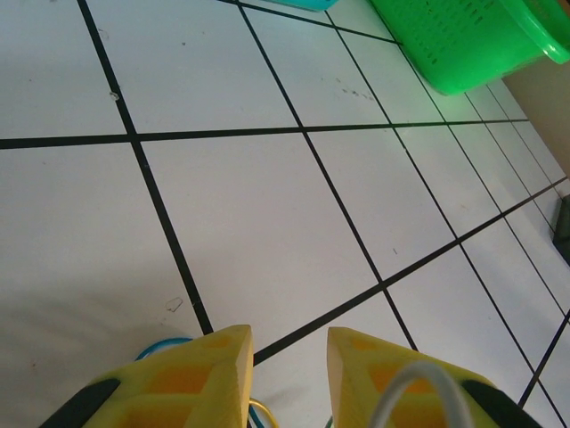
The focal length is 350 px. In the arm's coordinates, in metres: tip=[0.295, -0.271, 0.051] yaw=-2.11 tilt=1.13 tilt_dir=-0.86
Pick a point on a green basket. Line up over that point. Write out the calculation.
Green basket: pixel (463, 45)
Spot straight below the gripper: (220, 367)
Offset right in the picture ≈ 0.176 m
Offset up in the picture ≈ 0.273 m
Picture right, in the arm's axes = (cos(yaw), sin(yaw)) = (cos(-2.11), sin(-2.11)) = (-0.513, -0.858)
Picture up, in the arm's axes = (-sin(yaw), cos(yaw)) = (0.858, -0.513)
Move = offset right × picture right + offset up × picture up = 0.176 × (-0.513, -0.858) + 0.273 × (0.858, -0.513) = (0.144, -0.291) m
Target = tip + move = (0.295, -0.271) + (0.144, -0.291) = (0.439, -0.562) m
Length of the move = √(0.144² + (-0.291)²) = 0.325 m
Lined up before moving (within 0.02 m)? 0.325 ≥ 0.02, so no
